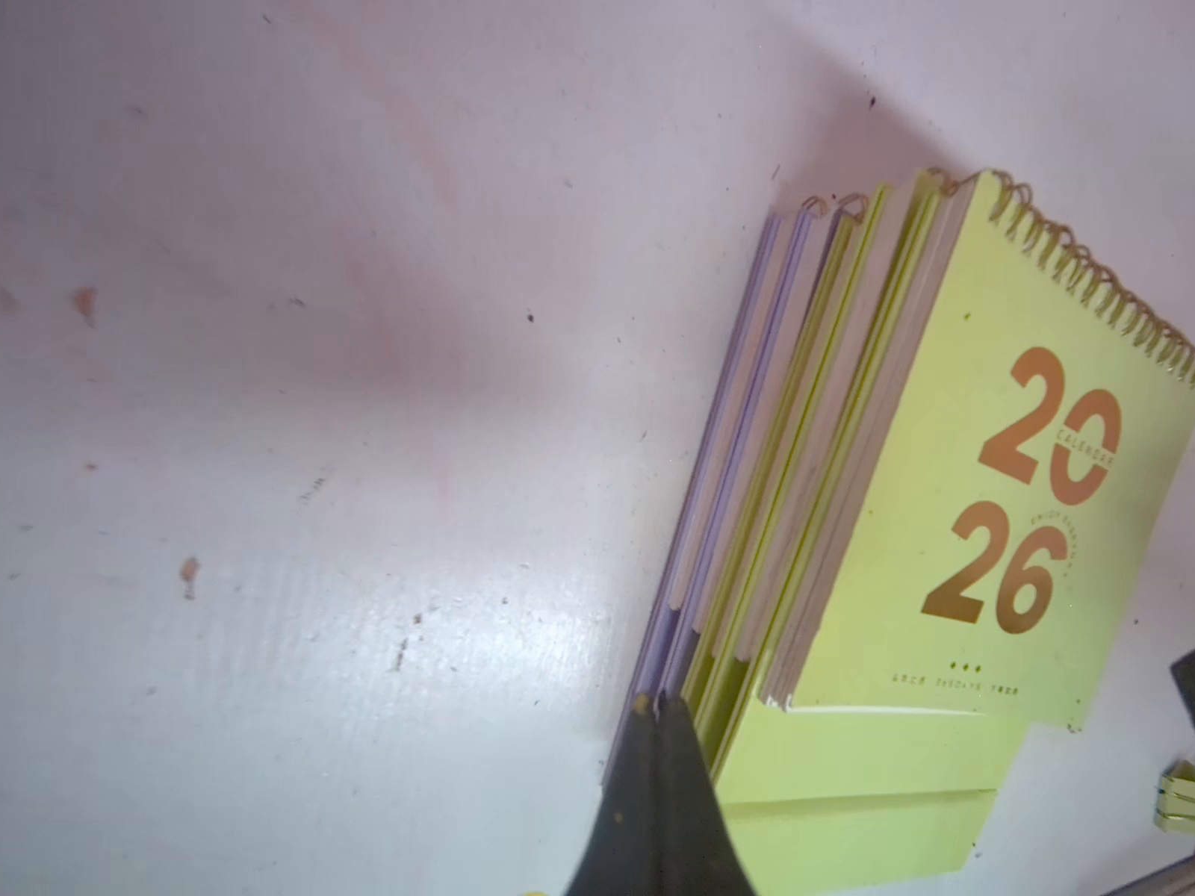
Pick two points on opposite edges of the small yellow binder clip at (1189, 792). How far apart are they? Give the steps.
Physical span: about 5.6 cm
Edges: (1182, 832), (1194, 764)
Span in pixels = sqrt((1194 - 1182)^2 + (832 - 764)^2) = 69 px
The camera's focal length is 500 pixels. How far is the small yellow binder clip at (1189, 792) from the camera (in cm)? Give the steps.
Distance = focal length * physical span / span in pixels = 500 * 5.6 / 69 = 40.6 cm
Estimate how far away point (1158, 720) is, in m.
0.390
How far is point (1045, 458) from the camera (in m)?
0.157
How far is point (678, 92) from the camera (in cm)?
15.6
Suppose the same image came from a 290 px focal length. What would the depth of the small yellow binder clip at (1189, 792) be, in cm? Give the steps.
Distance = focal length * physical span / span in pixels = 290 * 5.6 / 69 = 23.5 cm
